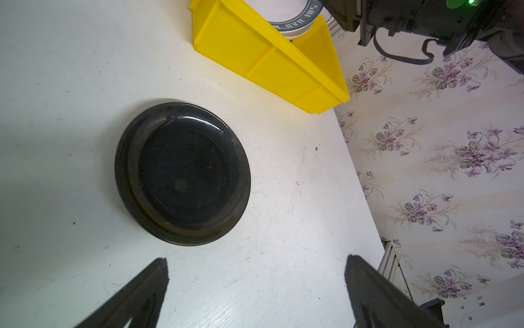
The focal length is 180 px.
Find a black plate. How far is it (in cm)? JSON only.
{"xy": [182, 173], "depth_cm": 20.4}
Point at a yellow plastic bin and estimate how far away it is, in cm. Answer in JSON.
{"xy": [297, 70], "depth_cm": 32.9}
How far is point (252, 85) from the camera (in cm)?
35.0
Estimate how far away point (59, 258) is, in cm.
13.2
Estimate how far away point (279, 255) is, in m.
0.273
